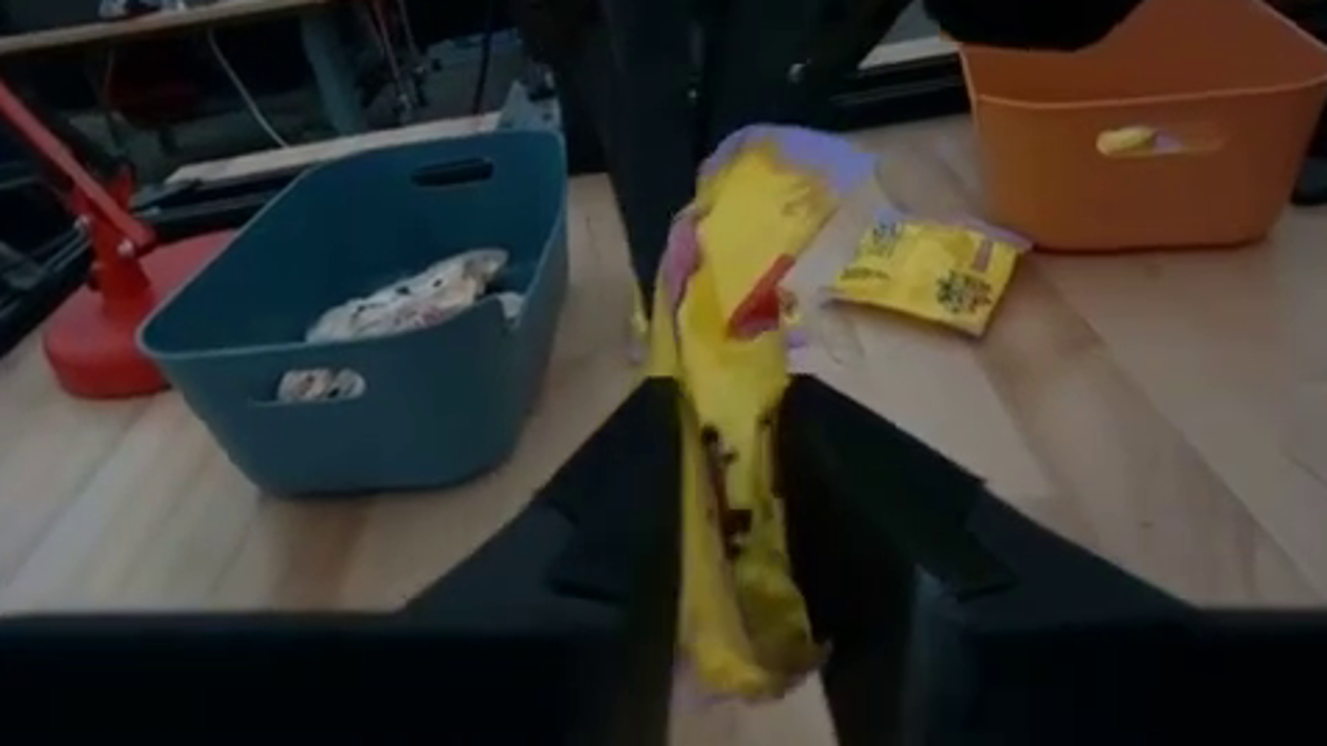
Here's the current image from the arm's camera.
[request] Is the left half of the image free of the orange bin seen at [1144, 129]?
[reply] yes
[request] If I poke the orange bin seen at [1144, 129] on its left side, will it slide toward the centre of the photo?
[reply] no
